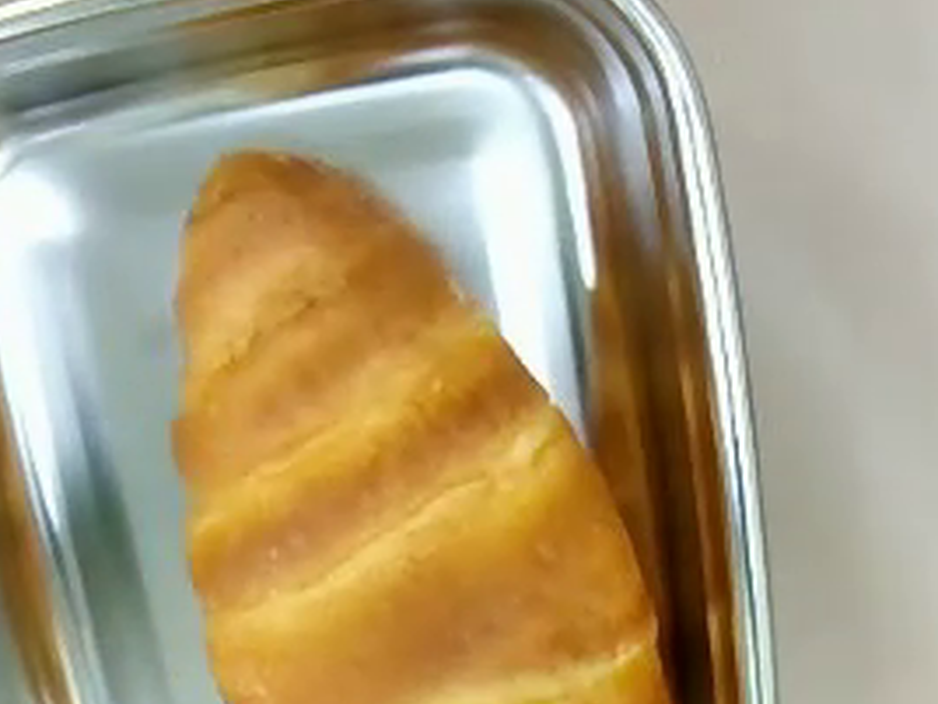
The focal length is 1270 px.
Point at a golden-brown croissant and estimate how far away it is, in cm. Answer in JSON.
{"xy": [414, 558], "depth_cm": 17.4}
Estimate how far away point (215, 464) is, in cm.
18.5
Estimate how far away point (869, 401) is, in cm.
20.3
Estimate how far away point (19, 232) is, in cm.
21.0
